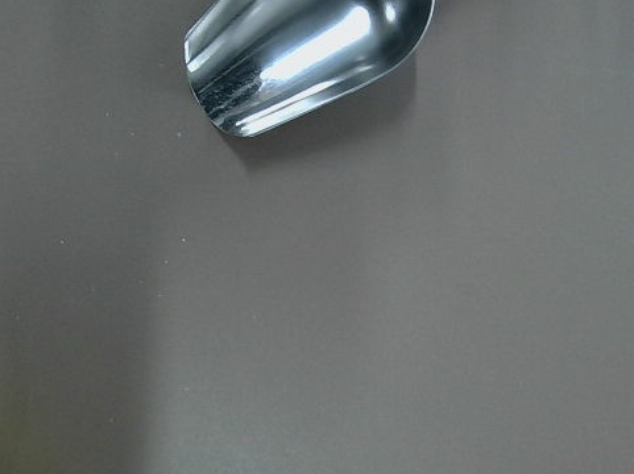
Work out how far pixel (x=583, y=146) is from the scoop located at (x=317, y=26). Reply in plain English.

Approximately 179 mm.

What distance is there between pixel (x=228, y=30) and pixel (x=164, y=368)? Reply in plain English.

Best guess: 198 mm.

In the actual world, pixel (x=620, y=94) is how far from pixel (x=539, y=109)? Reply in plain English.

About 52 mm apart.

